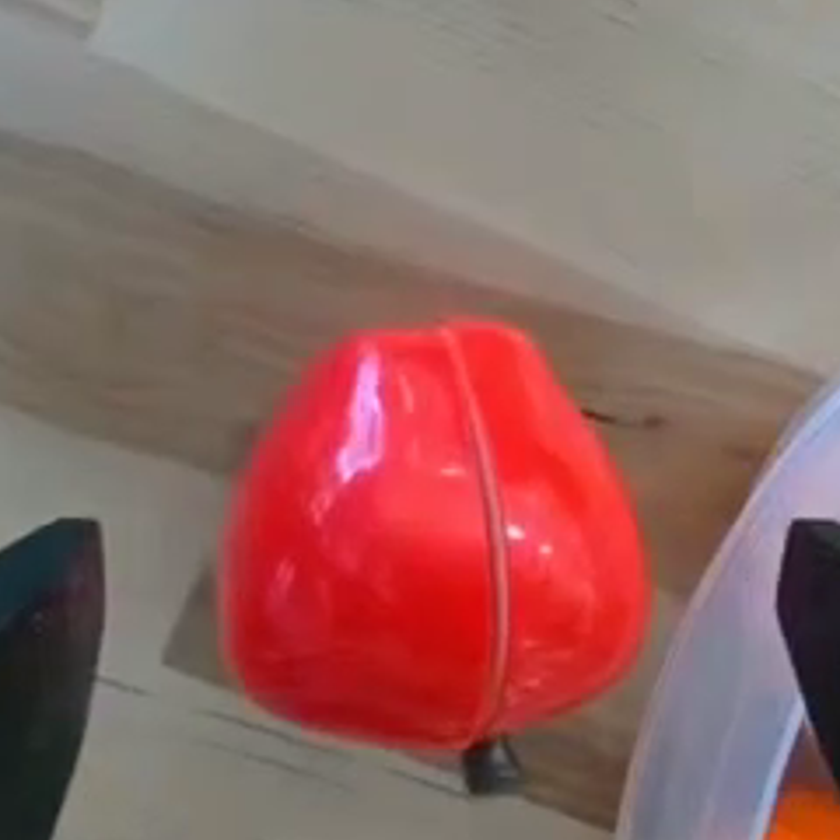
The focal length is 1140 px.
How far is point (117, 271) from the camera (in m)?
0.18
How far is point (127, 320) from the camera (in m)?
0.18
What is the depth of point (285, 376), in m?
0.18
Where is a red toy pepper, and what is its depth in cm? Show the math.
Pixel: (432, 530)
Edge pixels: (435, 323), (435, 750)
Apparent span = 750 - 323 = 427 px
Physical span: about 5.8 cm
Distance = focal length * physical span / apparent span = 1140 * 5.8 / 427 = 15.5 cm
